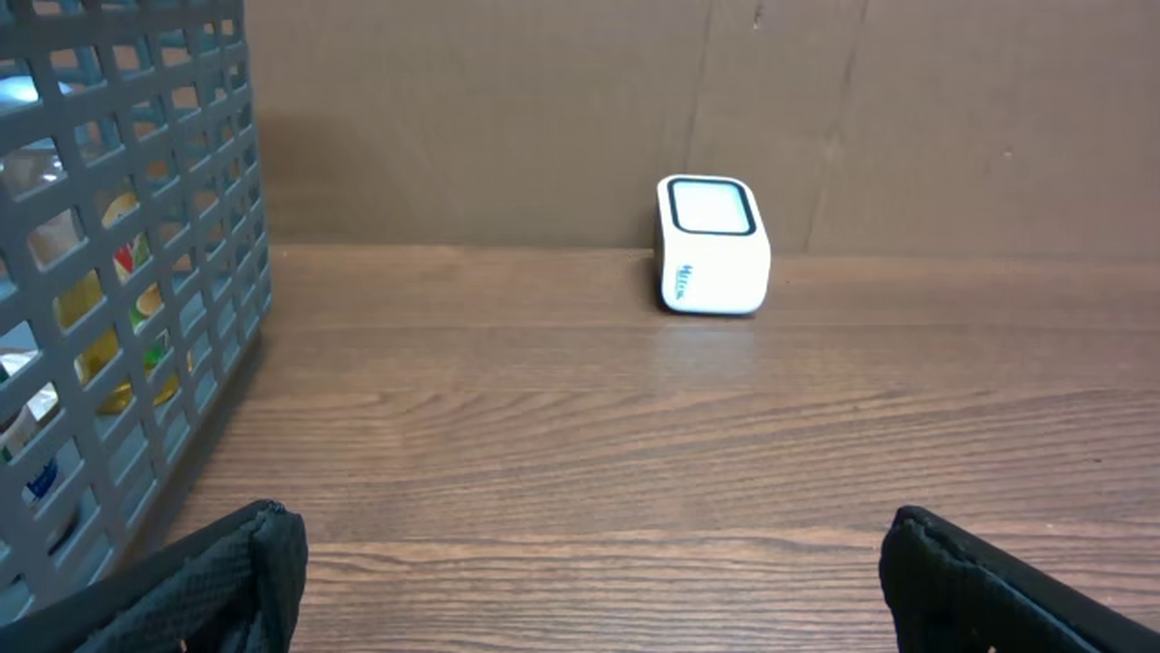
Between the grey lattice basket and the bottle located at 33,165, the greater distance from the camera belongs to the grey lattice basket.
The white scanner is at a depth of 20 inches.
The width across the white scanner works out to 4 inches.
